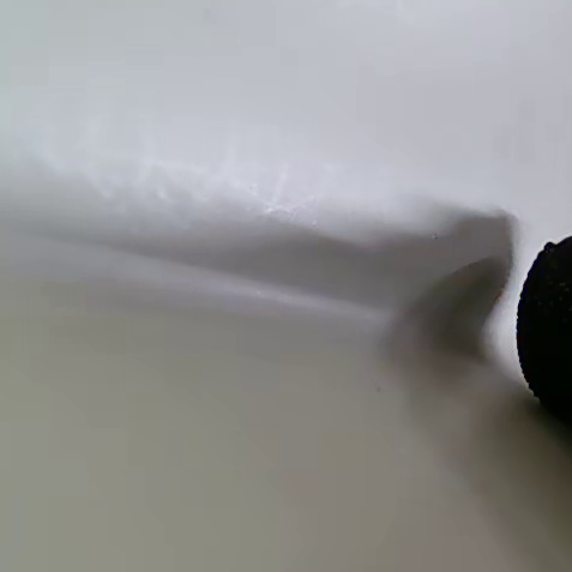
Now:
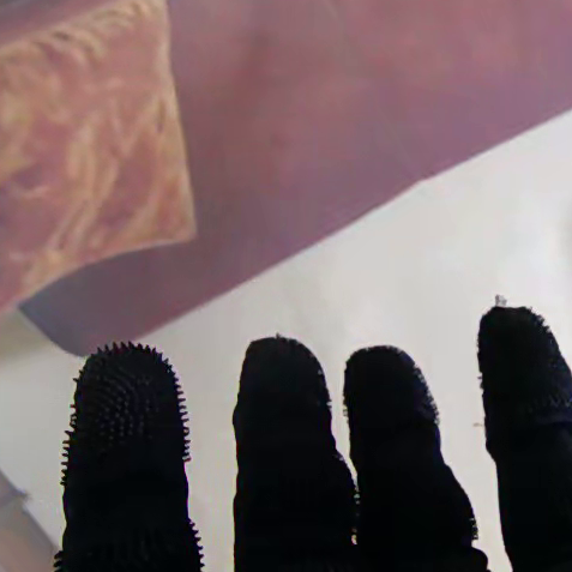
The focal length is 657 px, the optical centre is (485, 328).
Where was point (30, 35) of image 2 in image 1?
out of view
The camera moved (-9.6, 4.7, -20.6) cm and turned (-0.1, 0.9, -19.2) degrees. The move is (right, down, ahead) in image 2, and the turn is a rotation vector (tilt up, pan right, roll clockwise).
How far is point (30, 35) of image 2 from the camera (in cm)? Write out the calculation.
Same point in image 1: out of view, so can't triangulate
Estimated depth ≈ 57.6 cm
